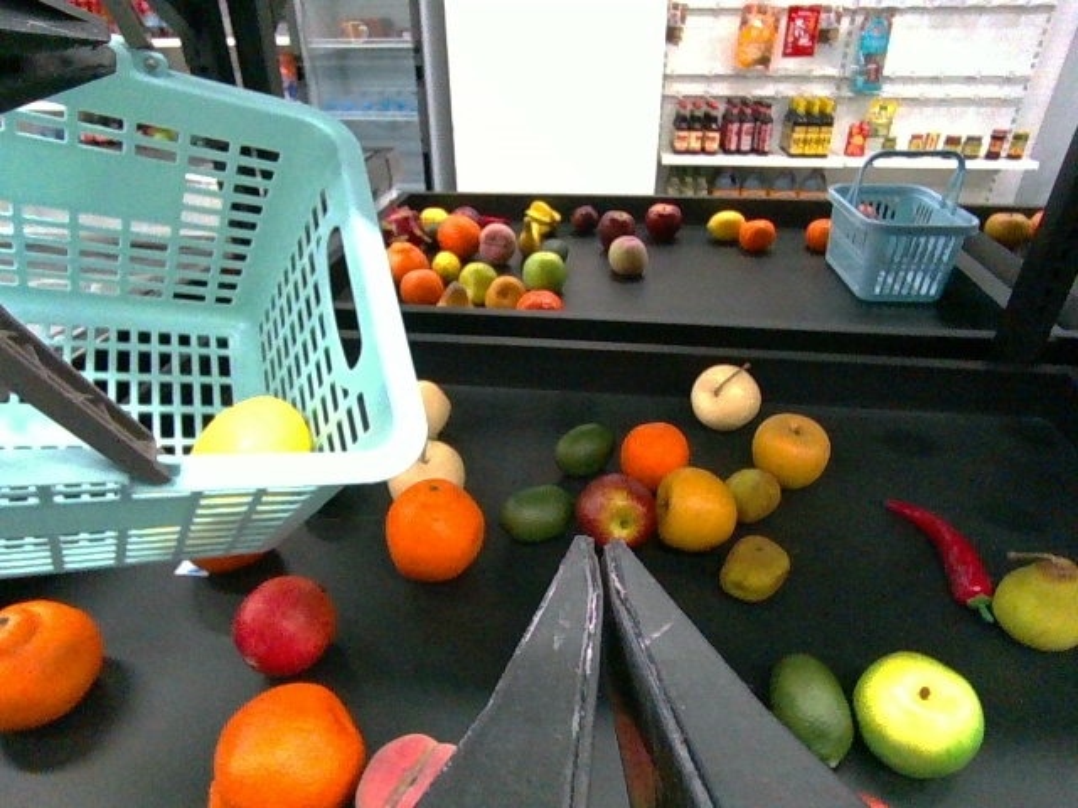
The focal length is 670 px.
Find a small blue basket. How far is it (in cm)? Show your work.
Location: (893, 244)
Edges: (831, 227), (977, 227)
Size in the image = 977 − 831 = 146 px
Physical size ≈ 30.5 cm
Depth = focal length × physical size / size in the image = 670 × 30.5 / 146 = 140.0 cm
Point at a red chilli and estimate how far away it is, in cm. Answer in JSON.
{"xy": [944, 546], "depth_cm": 67.7}
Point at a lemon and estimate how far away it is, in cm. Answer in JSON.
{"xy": [255, 426], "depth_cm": 40.8}
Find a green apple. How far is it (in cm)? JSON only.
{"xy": [918, 712], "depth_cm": 48.0}
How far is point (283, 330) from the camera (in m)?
0.493
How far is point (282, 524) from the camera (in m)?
0.391
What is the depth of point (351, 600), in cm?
64.5
